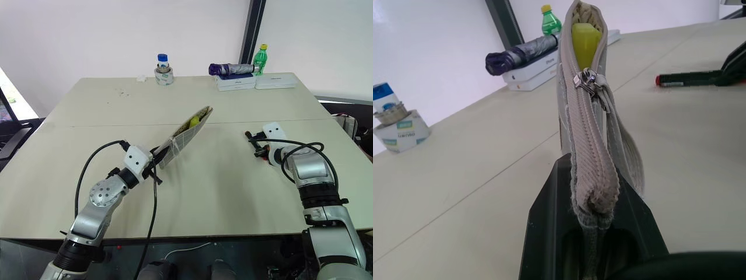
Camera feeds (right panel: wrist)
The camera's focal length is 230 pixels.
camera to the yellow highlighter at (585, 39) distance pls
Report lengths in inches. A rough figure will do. Estimated at 5 in.
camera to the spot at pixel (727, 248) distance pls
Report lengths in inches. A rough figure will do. Estimated at 5 in.
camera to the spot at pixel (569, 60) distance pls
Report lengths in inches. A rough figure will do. Estimated at 4 in.
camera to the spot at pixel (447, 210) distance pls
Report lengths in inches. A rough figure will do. Estimated at 10 in.
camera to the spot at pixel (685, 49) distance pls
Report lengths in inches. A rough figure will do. Estimated at 18 in.
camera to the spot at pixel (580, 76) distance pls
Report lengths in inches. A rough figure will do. Estimated at 4 in.
